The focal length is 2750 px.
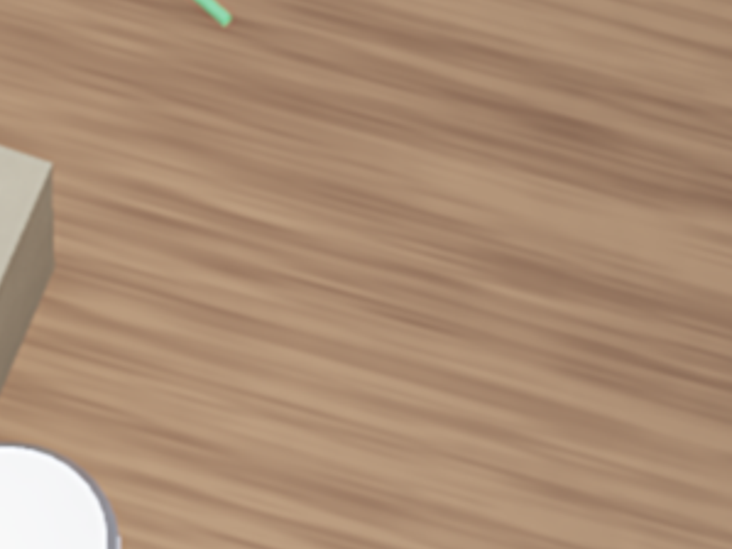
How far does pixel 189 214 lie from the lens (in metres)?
0.981

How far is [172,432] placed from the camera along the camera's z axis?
3.089ft

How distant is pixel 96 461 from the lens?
934 millimetres

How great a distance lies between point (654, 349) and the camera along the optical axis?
3.193ft
